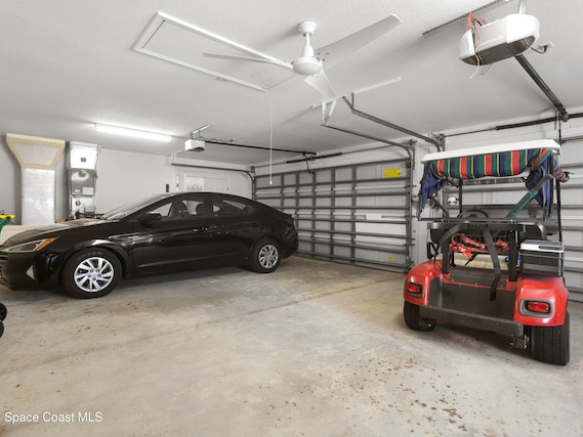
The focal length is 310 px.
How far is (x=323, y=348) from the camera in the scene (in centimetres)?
246

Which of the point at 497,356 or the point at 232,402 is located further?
the point at 497,356

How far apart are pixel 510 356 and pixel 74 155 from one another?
731cm

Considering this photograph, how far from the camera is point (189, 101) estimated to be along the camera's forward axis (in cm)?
397

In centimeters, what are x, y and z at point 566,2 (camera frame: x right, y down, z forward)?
(179, -141, 202)

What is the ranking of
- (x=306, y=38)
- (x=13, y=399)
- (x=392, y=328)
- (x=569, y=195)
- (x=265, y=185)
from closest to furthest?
(x=13, y=399) < (x=306, y=38) < (x=392, y=328) < (x=569, y=195) < (x=265, y=185)

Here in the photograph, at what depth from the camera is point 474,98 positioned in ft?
12.4

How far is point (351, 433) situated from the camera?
1.52 m

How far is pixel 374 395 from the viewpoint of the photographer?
72.1 inches

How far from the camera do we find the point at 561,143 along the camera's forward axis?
4109mm

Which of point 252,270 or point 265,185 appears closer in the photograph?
point 252,270

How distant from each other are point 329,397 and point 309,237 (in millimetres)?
5657

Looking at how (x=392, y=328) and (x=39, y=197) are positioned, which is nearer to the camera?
(x=392, y=328)

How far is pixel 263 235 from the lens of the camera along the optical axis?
524 cm

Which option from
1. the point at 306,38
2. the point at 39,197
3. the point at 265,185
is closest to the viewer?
the point at 306,38

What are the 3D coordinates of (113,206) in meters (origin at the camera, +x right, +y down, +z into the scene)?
(-3.96, -0.27, 6.88)

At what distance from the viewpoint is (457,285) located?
9.19 feet

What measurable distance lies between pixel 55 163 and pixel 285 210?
4.90 m

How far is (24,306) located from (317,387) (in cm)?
337

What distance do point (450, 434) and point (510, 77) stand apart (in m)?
3.34

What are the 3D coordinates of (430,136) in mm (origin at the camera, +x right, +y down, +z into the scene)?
(2405, -1415, 5352)

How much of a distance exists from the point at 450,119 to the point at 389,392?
411 cm

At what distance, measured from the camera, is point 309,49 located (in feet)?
7.41
